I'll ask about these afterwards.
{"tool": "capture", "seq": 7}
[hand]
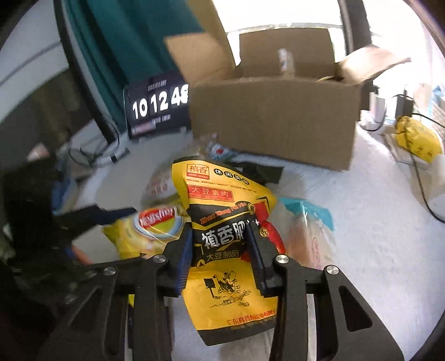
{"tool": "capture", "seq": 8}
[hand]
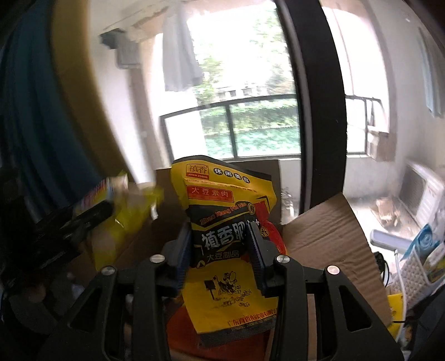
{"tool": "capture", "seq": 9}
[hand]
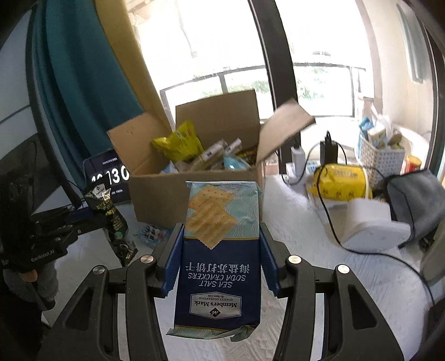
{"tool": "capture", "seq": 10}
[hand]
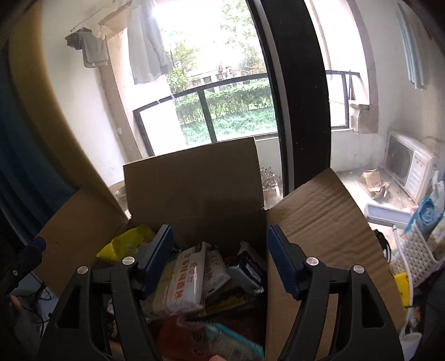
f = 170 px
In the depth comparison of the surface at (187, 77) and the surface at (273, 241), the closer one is the surface at (273, 241).
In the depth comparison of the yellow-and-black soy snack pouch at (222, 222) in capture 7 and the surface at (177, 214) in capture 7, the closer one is the yellow-and-black soy snack pouch at (222, 222) in capture 7.
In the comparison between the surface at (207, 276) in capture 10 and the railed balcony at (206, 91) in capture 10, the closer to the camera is the surface at (207, 276) in capture 10.
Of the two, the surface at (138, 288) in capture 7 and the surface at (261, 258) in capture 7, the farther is the surface at (261, 258) in capture 7.
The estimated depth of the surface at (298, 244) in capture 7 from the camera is 10.3cm.
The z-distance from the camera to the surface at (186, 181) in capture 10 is 28.5cm.
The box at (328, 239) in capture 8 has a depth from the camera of 17.0cm.
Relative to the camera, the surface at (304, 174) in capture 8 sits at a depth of 29.5cm.
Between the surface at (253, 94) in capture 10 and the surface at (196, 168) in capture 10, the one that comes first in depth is the surface at (196, 168) in capture 10.
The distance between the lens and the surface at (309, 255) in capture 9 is 23.5cm.
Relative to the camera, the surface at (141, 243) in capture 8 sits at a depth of 31.4cm.
